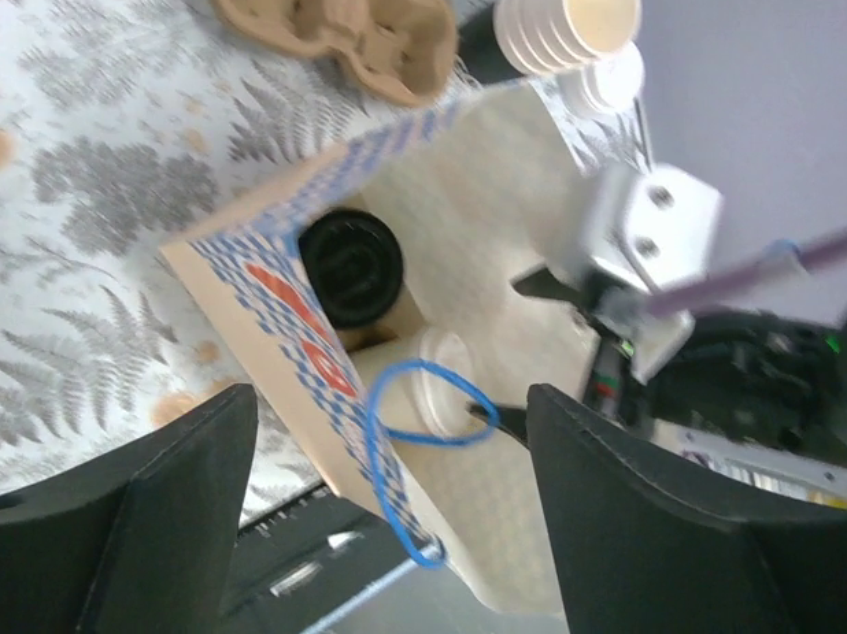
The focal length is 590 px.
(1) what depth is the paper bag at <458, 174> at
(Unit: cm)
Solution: 38.0 cm
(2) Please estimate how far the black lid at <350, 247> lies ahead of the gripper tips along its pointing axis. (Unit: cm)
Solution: 21.9 cm
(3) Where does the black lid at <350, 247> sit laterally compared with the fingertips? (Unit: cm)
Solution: 3.5 cm to the left
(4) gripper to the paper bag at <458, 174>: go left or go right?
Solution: right
